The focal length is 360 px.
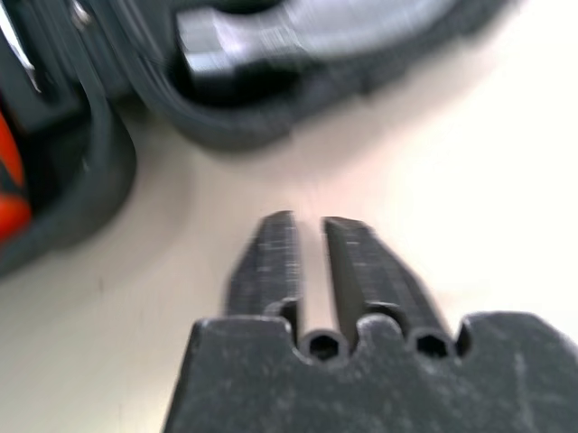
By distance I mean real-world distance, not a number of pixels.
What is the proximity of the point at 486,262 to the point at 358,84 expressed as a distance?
6.9 cm

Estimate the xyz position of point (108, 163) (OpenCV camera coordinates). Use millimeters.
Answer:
(-48, -14, 98)

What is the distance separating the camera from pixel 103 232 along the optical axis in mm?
117

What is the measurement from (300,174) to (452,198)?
0.051 m

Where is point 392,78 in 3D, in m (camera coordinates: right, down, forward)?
(0.037, -0.048, 0.125)

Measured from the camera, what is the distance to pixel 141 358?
0.109 m

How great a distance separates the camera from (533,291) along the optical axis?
0.365ft

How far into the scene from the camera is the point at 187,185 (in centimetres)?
12.0

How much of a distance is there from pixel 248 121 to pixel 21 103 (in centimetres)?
6.9

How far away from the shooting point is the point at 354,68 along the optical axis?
10.3 cm

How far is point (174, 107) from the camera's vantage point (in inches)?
3.86

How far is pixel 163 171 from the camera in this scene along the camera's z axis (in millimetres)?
121

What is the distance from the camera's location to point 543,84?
0.129 meters

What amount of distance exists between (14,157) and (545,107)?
0.572ft

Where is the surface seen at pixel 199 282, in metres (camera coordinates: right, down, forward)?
(-0.027, 0.021, 0.114)

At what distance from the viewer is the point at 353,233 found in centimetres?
9.6

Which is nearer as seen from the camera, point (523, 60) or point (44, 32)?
point (44, 32)

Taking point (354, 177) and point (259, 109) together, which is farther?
point (354, 177)

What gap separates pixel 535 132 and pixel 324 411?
0.127 meters

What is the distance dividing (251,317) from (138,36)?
0.089 meters

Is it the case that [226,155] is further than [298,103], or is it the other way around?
[226,155]
